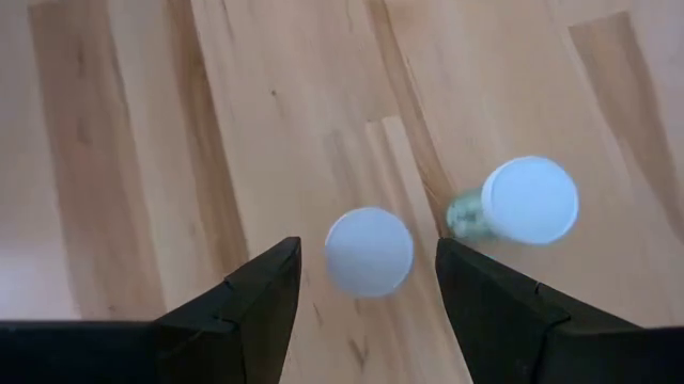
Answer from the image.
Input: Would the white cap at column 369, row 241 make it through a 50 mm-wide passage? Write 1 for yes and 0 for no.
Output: 1
